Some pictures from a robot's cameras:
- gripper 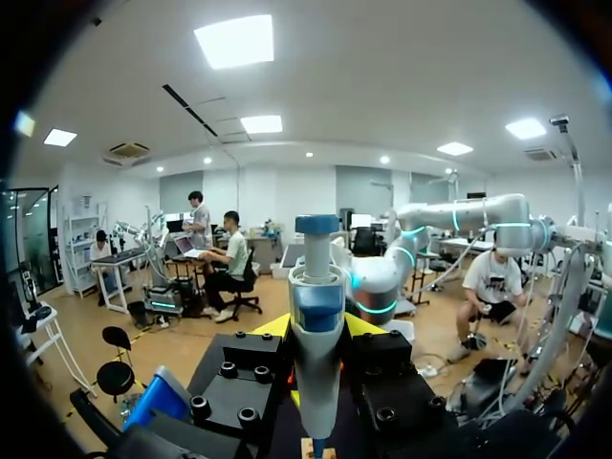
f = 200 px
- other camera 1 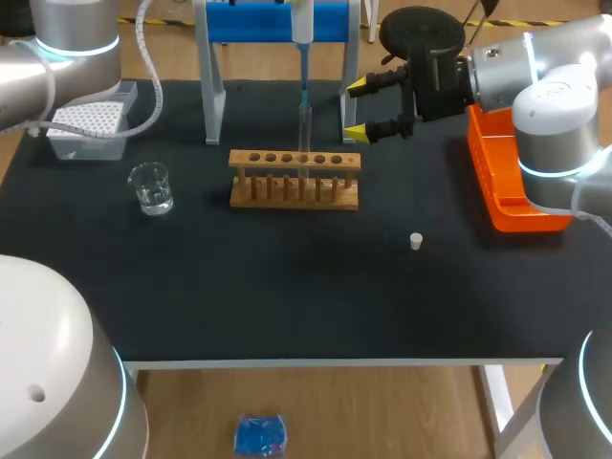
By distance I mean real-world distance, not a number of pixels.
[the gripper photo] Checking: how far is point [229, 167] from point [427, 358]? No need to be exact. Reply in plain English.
As the crow flies, point [229, 167] to point [427, 358] is 571 cm.
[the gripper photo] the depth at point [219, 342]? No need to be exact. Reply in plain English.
The distance between the lens and point [219, 342] is 64 cm.
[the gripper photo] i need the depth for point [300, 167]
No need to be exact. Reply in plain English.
Point [300, 167] lies at roughly 517 cm from the camera.
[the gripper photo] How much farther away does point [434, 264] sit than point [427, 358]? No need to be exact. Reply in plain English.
The offset in depth of point [434, 264] relative to point [427, 358] is 207 cm.
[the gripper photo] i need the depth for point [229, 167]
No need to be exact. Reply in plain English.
The depth at point [229, 167] is 493 cm.
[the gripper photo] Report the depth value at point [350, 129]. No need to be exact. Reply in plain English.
The camera sees point [350, 129] at a depth of 304 cm.
